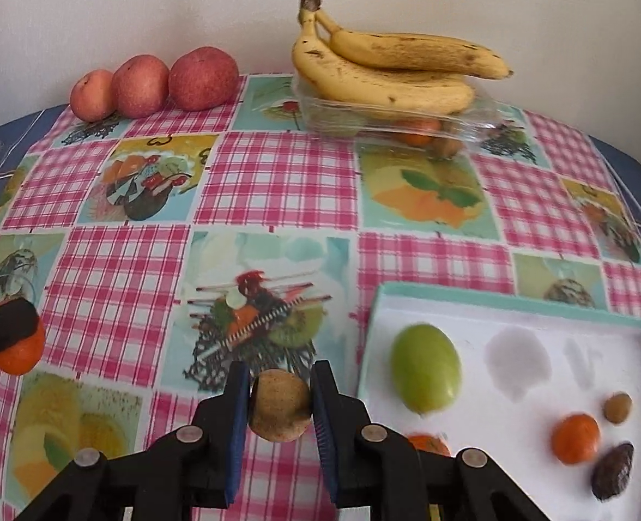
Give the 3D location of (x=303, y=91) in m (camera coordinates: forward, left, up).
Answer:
(0.249, 0.010, 0.138)

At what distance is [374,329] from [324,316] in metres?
0.03

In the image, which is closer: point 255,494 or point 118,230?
point 255,494

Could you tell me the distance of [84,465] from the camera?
0.166ft

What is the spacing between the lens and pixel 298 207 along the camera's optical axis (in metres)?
0.24

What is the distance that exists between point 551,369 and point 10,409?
15.81 inches

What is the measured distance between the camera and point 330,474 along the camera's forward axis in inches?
2.82

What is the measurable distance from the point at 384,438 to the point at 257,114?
1.074 feet

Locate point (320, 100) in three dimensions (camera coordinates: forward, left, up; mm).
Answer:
(240, -3, 124)

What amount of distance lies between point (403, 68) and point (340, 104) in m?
0.10

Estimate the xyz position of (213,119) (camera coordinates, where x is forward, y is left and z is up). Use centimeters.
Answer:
(31.8, 10.8, 15.1)

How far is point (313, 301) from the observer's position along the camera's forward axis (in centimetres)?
21.2

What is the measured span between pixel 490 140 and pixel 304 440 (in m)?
0.34

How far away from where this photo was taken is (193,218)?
239mm

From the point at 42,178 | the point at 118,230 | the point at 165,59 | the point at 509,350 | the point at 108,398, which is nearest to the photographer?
the point at 108,398

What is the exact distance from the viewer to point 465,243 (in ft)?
0.77

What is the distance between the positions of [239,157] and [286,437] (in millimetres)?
236

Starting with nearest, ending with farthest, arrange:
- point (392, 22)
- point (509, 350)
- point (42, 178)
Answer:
1. point (509, 350)
2. point (42, 178)
3. point (392, 22)

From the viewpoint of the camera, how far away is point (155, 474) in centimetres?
5.5

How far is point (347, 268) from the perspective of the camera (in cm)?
22.3

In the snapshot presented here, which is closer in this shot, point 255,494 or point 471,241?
point 255,494

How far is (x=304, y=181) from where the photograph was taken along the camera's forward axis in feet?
0.85

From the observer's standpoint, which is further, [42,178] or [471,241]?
[42,178]
